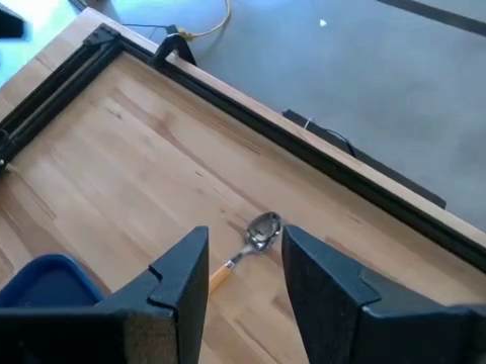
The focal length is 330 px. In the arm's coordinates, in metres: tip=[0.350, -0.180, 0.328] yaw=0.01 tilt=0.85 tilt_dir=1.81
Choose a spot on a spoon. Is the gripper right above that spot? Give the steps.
Spoon: at (250, 242)
Spot straight below the gripper: (296, 315)
Error right in the image: about -0.051 m
Error up in the image: about 0.093 m
Image right, in the arm's axes = (cos(yaw), sin(yaw)) = (cos(0.01), sin(0.01)) = (1.000, 0.010)
Image up, in the arm's axes = (-sin(yaw), cos(yaw)) = (-0.010, 1.000)
Move = error right * image right + error up * image up = -0.051 * (1.000, 0.010) + 0.093 * (-0.010, 1.000) = (-0.052, 0.092) m
Goal = tip + move = (0.350, -0.180) + (-0.052, 0.092) = (0.298, -0.088) m
Distance to move = sqrt((-0.052)^2 + 0.092^2) = 0.106 m
Lined up (within 0.02 m)? 0.106 >= 0.02, so no
